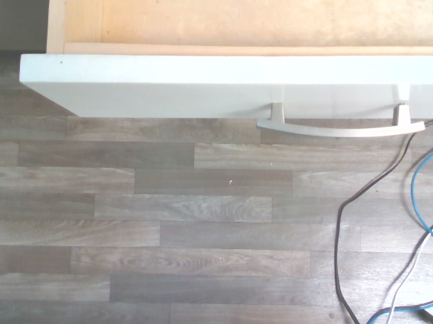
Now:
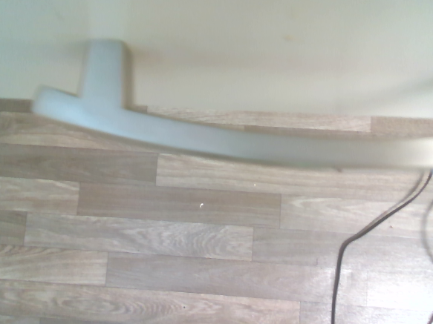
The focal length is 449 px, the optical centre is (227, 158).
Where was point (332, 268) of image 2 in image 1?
[333, 224]
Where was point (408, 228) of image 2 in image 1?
[390, 191]
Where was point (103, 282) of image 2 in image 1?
[158, 244]
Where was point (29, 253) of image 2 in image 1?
[99, 225]
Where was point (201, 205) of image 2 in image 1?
[230, 181]
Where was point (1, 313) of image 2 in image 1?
[80, 273]
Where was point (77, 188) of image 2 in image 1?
[133, 173]
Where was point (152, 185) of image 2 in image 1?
[191, 168]
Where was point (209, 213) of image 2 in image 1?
[237, 188]
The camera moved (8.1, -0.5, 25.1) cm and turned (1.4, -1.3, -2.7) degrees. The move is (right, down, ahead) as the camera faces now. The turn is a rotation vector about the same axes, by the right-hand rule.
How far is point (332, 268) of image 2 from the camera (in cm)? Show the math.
Same point in image 1: (333, 224)
Lens distortion: small
Corrected for the turn = (333, 224) rotated by (-1.4, 1.3, 2.7) degrees = (341, 241)
Disparity in y = 241 - 268 = -27 px
Pixels from centre = 241 - 158 = 83 px
Depth = (focal length * move down - pixels from centre * move ahead) / disparity = (449 * (-0.5) - 83 * 25.1) / (-27) = (-224.5 - 2083.3) / (-27) = -2307.8 / (-27) = 85.5 cm
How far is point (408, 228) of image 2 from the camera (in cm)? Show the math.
Same point in image 1: (390, 191)
Lens distortion: small
Corrected for the turn = (390, 191) rotated by (-1.4, 1.3, 2.7) degrees = (400, 210)
Disparity in y = 210 - 228 = -18 px
Pixels from centre = 210 - 158 = 52 px
Depth = (focal length * move down - pixels from centre * move ahead) / disparity = (449 * (-0.5) - 52 * 25.1) / (-18) = (-224.5 - 1305.2) / (-18) = -1529.7 / (-18) = 85.0 cm
